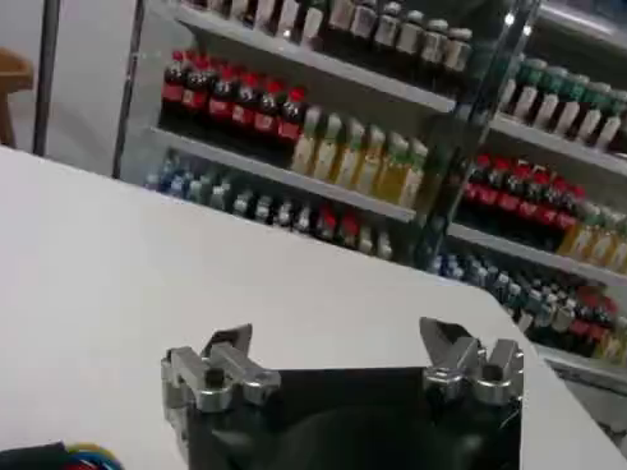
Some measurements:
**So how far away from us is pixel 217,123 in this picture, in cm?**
~135.7 centimeters

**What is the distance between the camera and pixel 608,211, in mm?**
~1426 millimeters

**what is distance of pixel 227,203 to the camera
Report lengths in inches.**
~57.0 inches

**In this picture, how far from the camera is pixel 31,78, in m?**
~1.473 meters

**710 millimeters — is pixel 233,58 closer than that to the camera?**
no

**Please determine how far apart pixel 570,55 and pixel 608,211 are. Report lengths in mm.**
~543 millimeters

